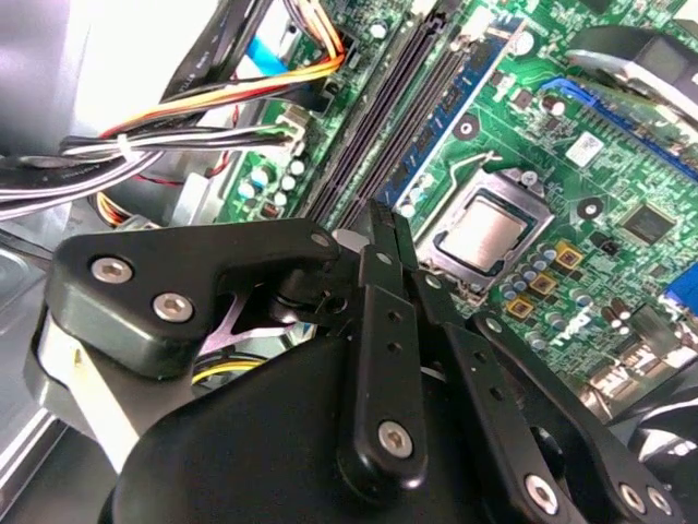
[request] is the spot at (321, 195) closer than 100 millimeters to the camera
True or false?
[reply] False.
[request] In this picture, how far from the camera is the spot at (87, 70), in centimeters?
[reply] Around 20.2 centimeters.
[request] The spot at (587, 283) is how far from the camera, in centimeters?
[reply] Roughly 22.9 centimeters from the viewpoint.
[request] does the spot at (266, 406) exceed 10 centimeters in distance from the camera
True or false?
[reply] False.
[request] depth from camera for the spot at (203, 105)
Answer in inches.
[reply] About 5.6 inches.
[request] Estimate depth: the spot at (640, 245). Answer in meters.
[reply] The camera is 0.216 meters from the spot at (640, 245).
